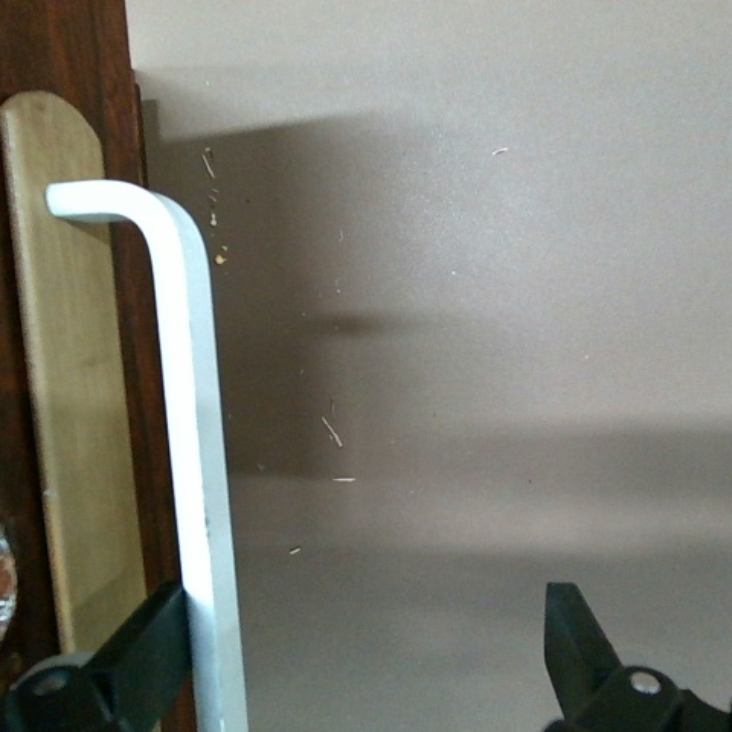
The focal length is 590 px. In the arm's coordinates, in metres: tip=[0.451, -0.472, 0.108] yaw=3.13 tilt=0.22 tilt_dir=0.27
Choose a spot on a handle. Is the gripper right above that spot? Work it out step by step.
Handle: at (199, 459)
Where the gripper would land: (441, 467)
Gap right in the picture ≈ -0.031 m
Gap up in the picture ≈ 0.048 m
Picture right, in the arm's axes = (cos(yaw), sin(yaw)) = (cos(3.13), sin(3.13)) = (-1.000, 0.012)
Picture up, in the arm's axes = (-sin(yaw), cos(yaw)) = (-0.012, -1.000)
Move = gap right · picture right + gap up · picture up = -0.031 · (-1.000, 0.012) + 0.048 · (-0.012, -1.000) = (0.030, -0.048) m
Goal = tip + move = (0.451, -0.472) + (0.030, -0.048) = (0.481, -0.520) m
Length of the move = √(0.030² + (-0.048)²) = 0.057 m
Lined up (within 0.02 m)? 0.057 ≥ 0.02, so no
